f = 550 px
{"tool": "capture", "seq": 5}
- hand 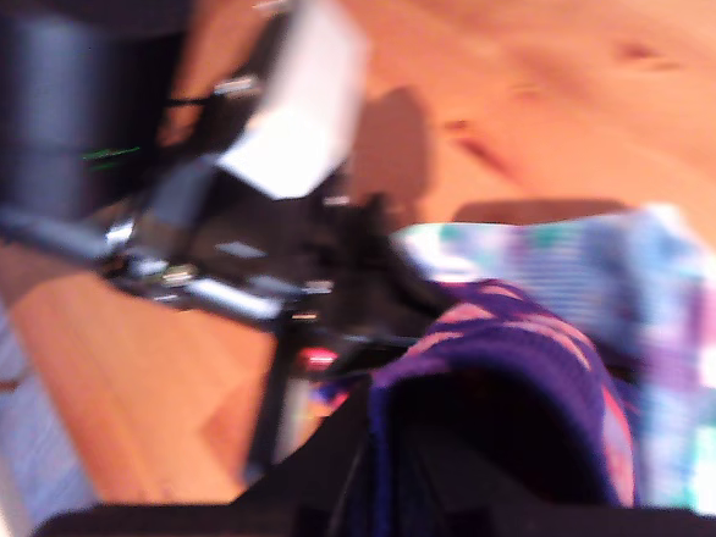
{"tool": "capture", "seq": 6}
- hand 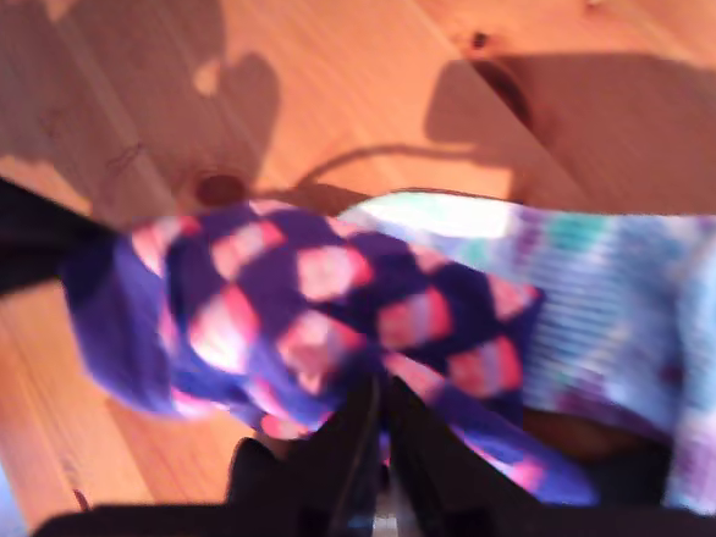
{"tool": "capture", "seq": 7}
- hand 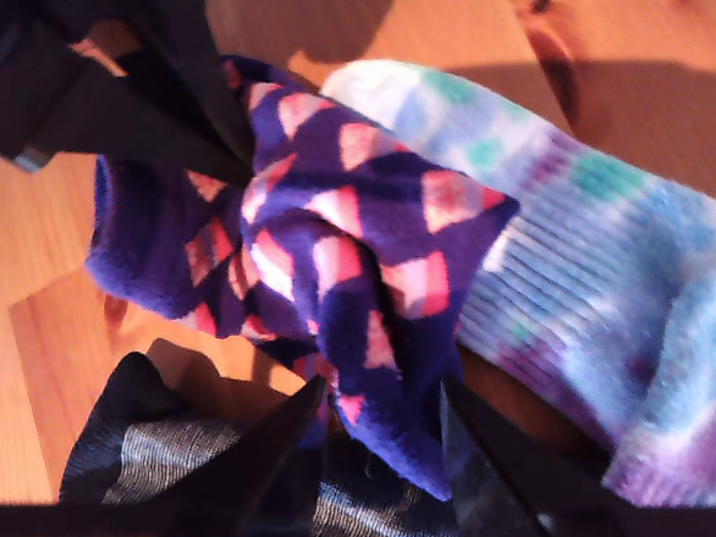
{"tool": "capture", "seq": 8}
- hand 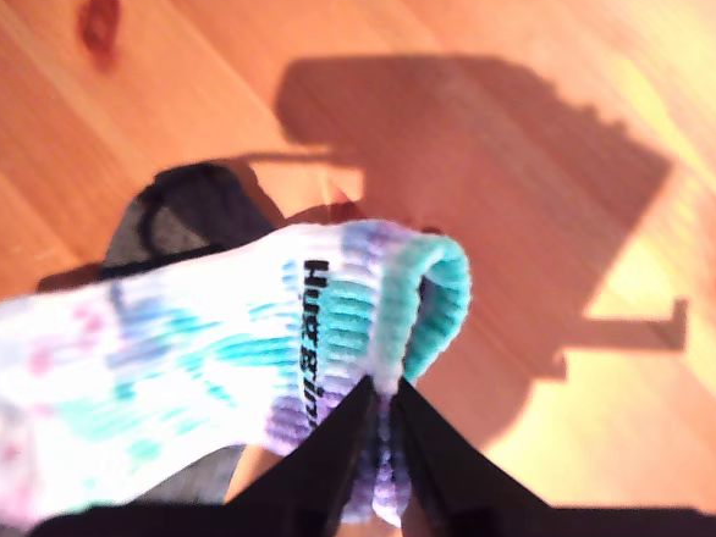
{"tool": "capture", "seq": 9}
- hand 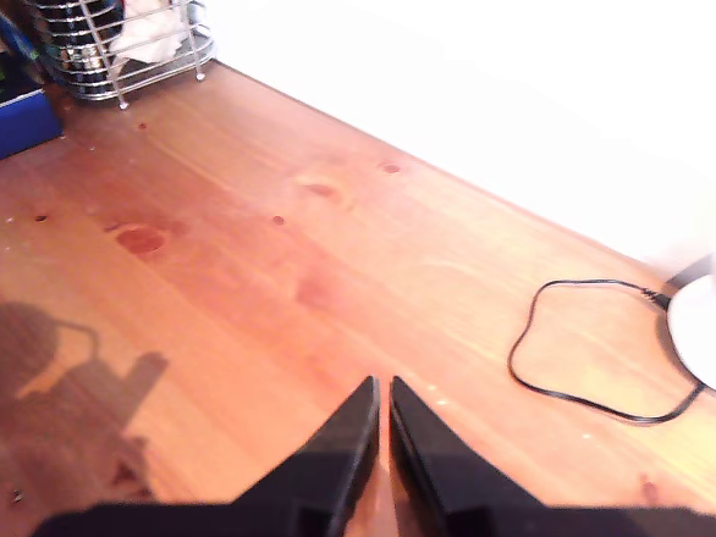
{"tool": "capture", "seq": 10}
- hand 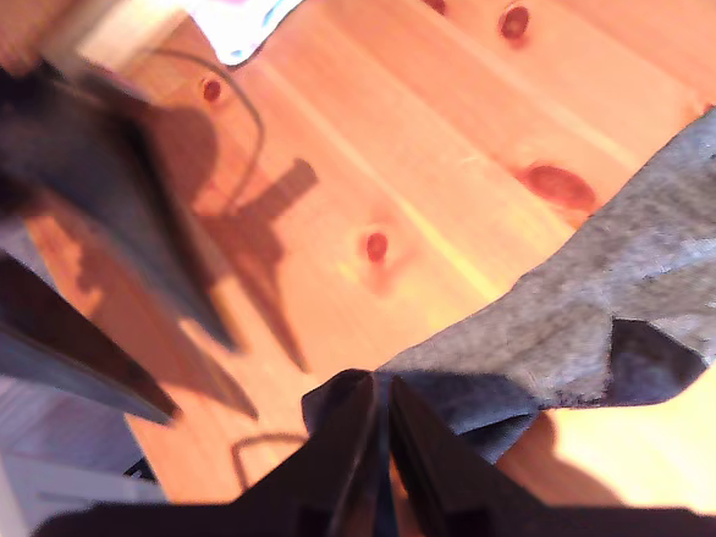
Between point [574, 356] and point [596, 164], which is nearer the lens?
Point [574, 356]
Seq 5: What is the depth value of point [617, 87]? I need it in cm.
Approximately 28.0 centimetres
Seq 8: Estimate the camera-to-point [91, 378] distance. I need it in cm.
Approximately 17.8 centimetres
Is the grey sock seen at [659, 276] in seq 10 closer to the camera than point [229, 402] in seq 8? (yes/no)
No
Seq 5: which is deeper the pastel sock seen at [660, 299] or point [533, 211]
Point [533, 211]
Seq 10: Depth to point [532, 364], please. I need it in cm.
Approximately 22.3 centimetres
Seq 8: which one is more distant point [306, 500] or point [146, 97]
Point [146, 97]
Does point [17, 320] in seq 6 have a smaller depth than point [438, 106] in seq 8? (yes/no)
No
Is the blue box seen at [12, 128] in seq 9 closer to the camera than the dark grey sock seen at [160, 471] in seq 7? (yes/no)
No
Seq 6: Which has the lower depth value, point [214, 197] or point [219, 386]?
Point [219, 386]
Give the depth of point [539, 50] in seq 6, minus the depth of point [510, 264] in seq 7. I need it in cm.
3.9 centimetres
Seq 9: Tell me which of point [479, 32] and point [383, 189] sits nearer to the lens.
Point [479, 32]
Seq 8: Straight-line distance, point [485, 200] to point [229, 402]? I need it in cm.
Approximately 11.2 centimetres
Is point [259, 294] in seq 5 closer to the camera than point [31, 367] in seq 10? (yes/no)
No
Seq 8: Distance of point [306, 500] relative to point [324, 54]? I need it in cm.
Approximately 16.6 centimetres
